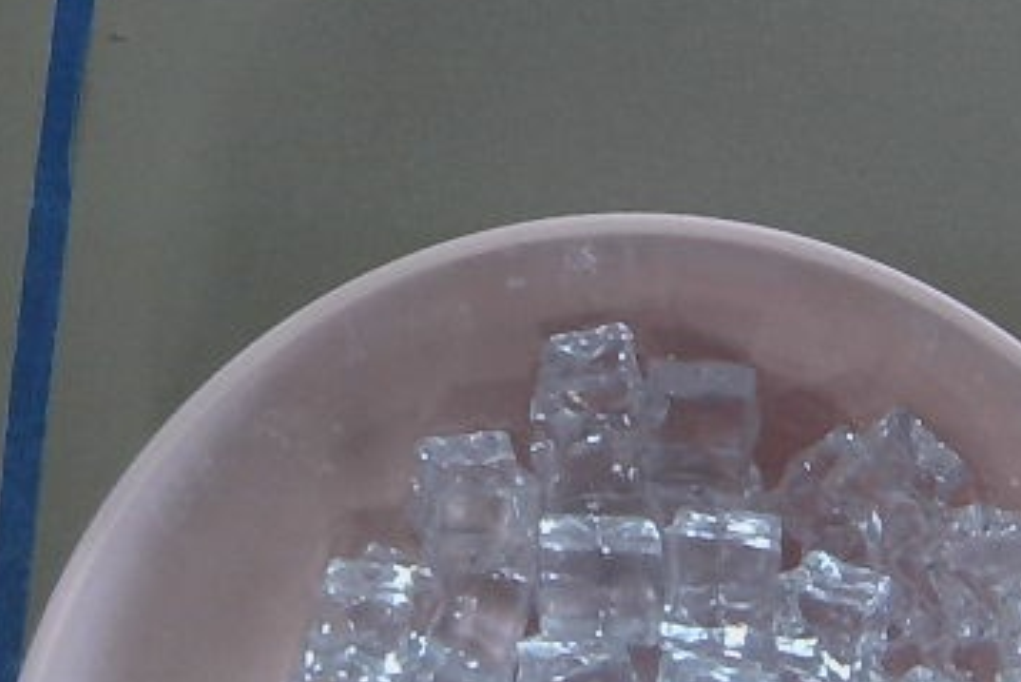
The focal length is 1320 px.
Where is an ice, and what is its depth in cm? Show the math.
Position in the image: (603, 563)
Opposite edges: (541, 576), (660, 582)
Apparent span = √((660 − 541)² + (582 − 576)²) = 119 px
True span ≈ 2.3 cm
Distance = focal length × true span ÷ apparent span = 1320 × 2.3 ÷ 119 = 25.5 cm
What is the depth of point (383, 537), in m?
0.284
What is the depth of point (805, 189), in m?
0.316
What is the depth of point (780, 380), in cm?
25.6
